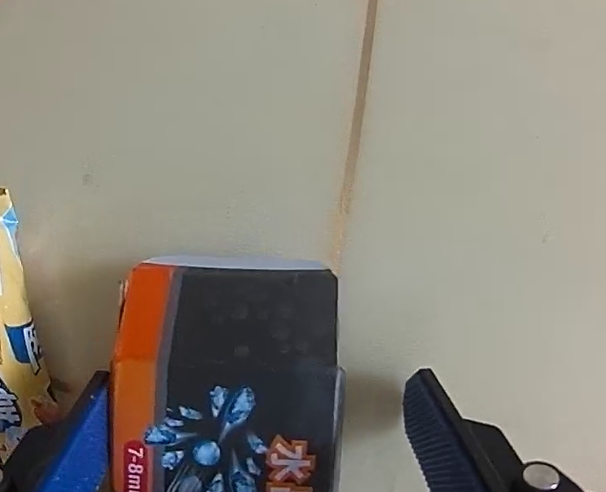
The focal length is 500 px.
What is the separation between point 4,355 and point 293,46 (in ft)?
0.411

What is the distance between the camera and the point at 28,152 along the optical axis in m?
0.150

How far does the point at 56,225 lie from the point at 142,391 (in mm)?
70

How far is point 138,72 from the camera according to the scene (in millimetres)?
152

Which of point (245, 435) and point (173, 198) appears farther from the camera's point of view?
point (173, 198)

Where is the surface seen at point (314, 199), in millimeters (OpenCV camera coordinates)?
(3, -13, 138)

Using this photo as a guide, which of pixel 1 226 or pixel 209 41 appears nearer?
pixel 1 226

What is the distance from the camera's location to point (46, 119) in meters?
0.152

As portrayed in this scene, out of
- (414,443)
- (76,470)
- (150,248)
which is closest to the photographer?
(76,470)

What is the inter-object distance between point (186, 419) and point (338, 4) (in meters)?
0.132

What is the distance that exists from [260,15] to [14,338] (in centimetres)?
12.5

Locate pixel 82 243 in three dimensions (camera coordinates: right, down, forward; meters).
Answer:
(-0.066, -0.001, 0.141)

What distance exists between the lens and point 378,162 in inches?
5.48

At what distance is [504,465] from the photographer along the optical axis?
80 mm

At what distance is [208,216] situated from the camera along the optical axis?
5.50 inches

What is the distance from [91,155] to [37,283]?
0.145 ft

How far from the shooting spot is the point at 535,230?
0.132 metres

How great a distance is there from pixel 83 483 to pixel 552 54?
178mm

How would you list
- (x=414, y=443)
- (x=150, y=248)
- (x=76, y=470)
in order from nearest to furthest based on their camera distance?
(x=76, y=470) < (x=414, y=443) < (x=150, y=248)

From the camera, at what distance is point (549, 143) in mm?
137

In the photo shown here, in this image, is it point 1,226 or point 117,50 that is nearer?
point 1,226

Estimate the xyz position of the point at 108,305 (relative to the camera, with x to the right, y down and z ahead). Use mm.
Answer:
(-56, 17, 137)

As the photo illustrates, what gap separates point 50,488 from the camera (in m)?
0.072
